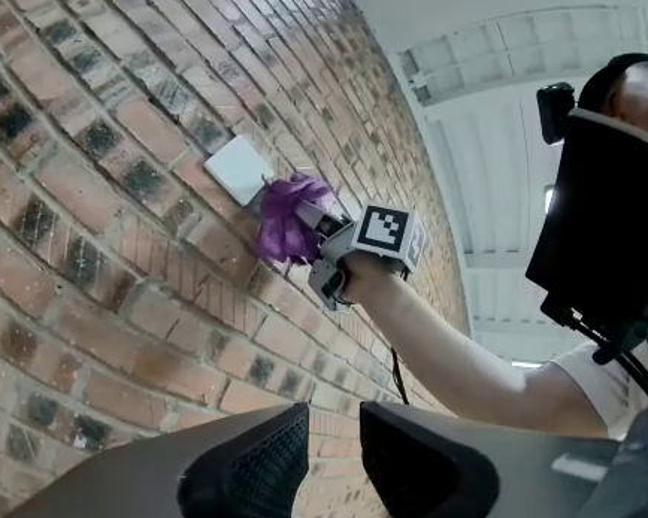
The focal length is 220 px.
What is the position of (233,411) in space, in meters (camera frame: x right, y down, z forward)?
(-0.146, 0.241, 0.299)

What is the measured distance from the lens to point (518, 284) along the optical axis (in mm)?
1923

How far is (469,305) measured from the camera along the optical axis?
2044mm

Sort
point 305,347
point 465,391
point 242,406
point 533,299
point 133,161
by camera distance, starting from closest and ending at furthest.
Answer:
point 465,391 < point 133,161 < point 242,406 < point 305,347 < point 533,299

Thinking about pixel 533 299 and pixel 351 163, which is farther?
pixel 533 299

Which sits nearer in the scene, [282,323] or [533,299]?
[282,323]

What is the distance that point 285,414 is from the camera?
8.5cm

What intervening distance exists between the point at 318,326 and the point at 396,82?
3.733ft

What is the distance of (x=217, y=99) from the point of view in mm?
316

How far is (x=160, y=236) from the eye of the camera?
0.255 meters

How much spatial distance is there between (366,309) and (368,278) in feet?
0.144

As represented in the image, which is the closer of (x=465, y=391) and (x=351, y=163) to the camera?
(x=465, y=391)

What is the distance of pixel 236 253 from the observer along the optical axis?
1.099ft

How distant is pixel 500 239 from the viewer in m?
1.712

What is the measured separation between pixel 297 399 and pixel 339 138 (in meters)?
0.619

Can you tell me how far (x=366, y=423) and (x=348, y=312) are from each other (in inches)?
17.85

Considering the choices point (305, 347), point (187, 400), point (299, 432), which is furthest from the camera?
point (305, 347)

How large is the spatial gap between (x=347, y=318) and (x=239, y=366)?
0.287 m

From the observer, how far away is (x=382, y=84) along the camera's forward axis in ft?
2.597

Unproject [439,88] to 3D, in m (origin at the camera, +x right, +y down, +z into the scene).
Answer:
(0.701, -1.064, 1.144)

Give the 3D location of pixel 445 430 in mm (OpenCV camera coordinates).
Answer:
(44, 60, 61)

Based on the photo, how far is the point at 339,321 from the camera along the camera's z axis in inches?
20.05

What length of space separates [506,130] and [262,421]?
1.813 metres
